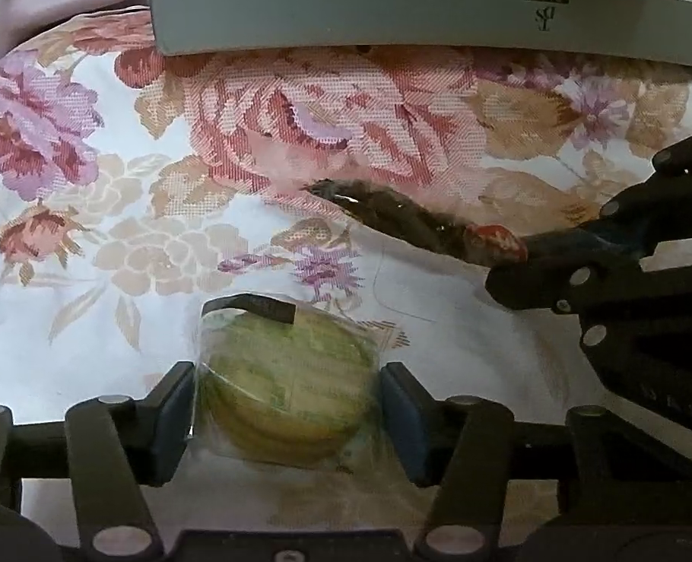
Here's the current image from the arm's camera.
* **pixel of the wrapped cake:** (289, 386)
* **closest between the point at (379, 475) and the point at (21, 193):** the point at (379, 475)
